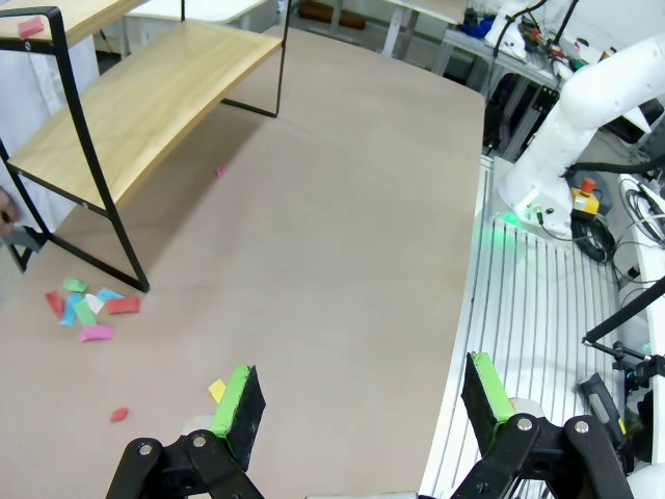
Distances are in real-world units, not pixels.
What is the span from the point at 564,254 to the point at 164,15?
4.264ft

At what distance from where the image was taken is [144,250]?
473 millimetres

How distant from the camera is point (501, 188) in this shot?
861 mm

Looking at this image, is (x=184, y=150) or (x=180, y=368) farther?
(x=184, y=150)

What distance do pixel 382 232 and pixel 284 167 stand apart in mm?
192

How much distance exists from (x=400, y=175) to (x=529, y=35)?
6.179 ft

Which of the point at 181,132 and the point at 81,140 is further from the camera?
the point at 181,132

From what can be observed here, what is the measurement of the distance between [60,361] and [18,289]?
0.462ft

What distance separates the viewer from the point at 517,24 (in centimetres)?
154.6

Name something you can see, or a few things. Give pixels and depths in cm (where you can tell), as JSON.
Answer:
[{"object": "shelf", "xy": [134, 98], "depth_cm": 40.1}, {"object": "table", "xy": [343, 228], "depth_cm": 55.1}, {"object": "pink scrap", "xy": [30, 26]}]

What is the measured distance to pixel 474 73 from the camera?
7.370 ft

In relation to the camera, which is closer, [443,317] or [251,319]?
[251,319]

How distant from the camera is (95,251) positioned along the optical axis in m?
0.46

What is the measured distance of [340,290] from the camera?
1.620ft

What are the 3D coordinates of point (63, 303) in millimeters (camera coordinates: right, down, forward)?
(-361, 62, 403)

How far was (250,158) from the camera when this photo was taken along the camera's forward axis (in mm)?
598

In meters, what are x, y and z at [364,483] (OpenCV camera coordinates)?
(0.029, 0.251, 0.364)

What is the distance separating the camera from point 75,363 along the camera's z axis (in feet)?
1.21
